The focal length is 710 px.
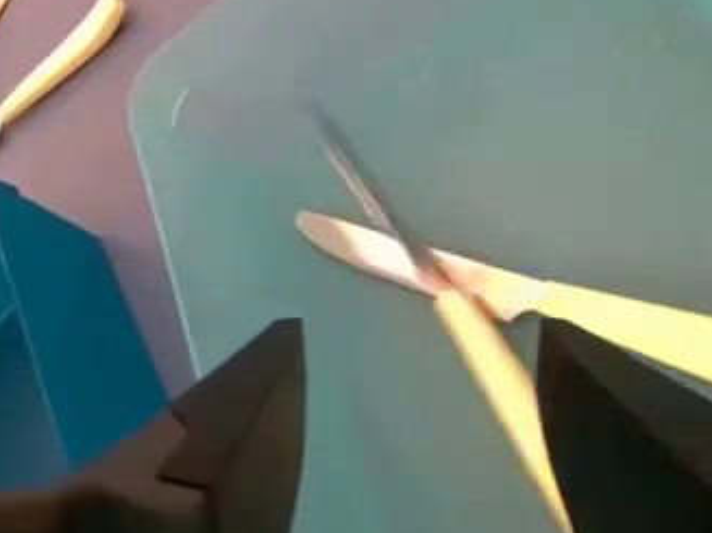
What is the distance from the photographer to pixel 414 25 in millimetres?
283

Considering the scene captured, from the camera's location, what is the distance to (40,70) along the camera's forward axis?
411 millimetres

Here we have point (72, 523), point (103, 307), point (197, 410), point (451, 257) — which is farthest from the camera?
point (103, 307)

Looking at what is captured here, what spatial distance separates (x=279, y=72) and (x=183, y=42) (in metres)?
0.04

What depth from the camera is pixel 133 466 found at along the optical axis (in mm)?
63

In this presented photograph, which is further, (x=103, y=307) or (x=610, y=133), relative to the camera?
(x=103, y=307)

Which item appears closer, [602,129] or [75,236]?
[602,129]

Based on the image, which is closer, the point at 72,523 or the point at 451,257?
the point at 72,523

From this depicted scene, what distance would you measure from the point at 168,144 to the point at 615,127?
162mm

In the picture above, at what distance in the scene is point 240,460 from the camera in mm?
65

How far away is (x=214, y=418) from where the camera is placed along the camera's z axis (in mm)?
71

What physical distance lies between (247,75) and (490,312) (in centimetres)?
13.6

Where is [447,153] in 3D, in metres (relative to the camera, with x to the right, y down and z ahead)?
(0.034, -0.042, 0.262)

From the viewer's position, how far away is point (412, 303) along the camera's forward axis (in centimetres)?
25.3

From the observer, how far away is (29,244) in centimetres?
29.6

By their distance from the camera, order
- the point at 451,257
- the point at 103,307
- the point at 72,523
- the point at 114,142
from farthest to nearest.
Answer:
1. the point at 114,142
2. the point at 103,307
3. the point at 451,257
4. the point at 72,523

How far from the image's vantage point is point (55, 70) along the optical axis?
40.4 centimetres

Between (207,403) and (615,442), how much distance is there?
48 millimetres

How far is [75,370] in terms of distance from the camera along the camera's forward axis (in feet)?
0.86

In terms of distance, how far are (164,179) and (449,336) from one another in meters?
0.12

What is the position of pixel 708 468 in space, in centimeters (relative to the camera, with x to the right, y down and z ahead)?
(3.3, 1.9, 6.7)

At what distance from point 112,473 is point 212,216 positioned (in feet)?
0.72

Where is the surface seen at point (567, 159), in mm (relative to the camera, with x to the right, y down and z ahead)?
(71, -36, 237)
